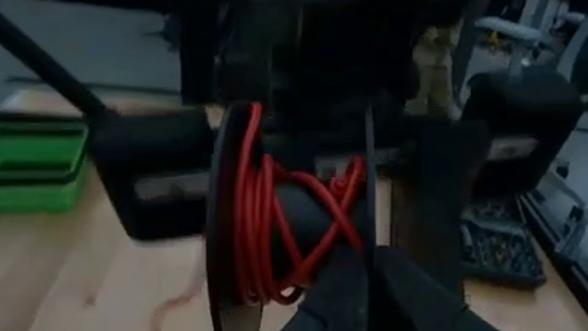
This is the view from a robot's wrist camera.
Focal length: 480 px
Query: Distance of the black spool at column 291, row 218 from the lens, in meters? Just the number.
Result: 0.115
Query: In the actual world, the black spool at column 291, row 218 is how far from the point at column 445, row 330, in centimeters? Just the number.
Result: 5.6
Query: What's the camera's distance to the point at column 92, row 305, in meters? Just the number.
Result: 0.415
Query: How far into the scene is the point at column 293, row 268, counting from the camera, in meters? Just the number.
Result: 0.112
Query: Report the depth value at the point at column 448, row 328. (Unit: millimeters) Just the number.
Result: 65
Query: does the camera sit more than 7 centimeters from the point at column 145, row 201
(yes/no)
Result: yes
